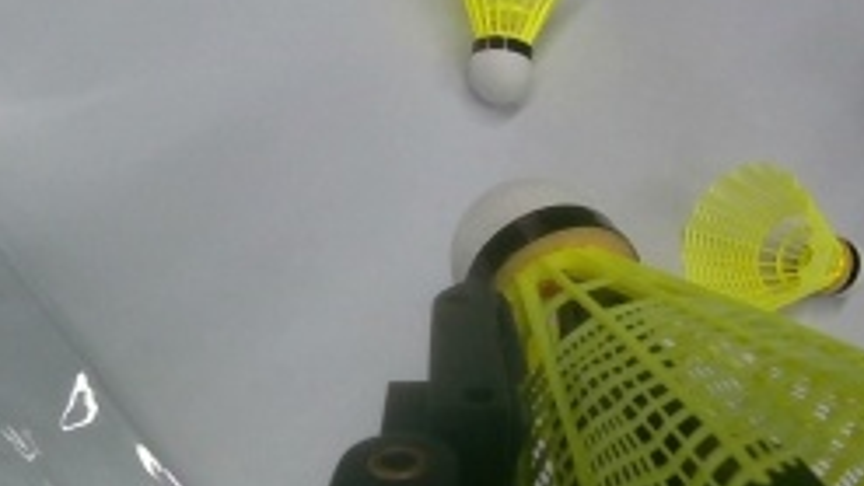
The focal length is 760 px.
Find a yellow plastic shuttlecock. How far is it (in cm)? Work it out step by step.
Position in the image: (767, 253)
Edge pixels: (697, 205), (850, 281)
Apparent span = √((850 - 697)² + (281 - 205)²) = 171 px
True span ≈ 7.2 cm
Distance from the camera = focal length × true span / apparent span = 760 × 7.2 / 171 = 32.0 cm
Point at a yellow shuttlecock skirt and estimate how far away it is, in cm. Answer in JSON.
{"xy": [687, 393], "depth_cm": 7.9}
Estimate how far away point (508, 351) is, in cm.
9.4
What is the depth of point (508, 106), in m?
0.335
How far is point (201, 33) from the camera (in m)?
0.304
